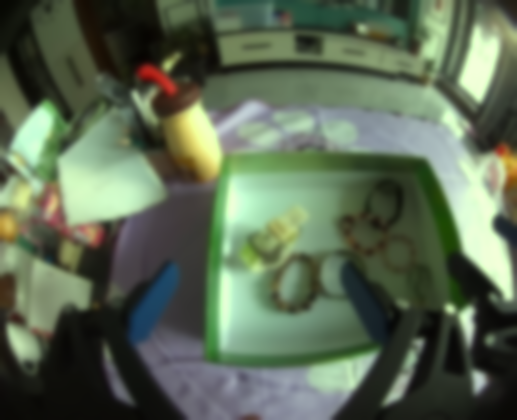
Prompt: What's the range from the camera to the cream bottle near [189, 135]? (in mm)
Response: Around 222 mm

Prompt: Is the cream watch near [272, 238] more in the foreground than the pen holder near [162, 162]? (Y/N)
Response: Y

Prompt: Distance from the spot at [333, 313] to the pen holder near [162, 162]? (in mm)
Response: Around 304 mm

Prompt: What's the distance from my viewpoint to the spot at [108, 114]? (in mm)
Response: Around 241 mm

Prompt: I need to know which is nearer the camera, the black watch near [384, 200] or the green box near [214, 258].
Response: The green box

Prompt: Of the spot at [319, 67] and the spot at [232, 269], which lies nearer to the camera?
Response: The spot at [232, 269]

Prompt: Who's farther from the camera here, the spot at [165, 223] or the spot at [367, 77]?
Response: The spot at [367, 77]

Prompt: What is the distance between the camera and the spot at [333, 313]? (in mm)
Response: Around 187 mm

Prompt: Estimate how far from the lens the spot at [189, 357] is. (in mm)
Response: Around 170 mm

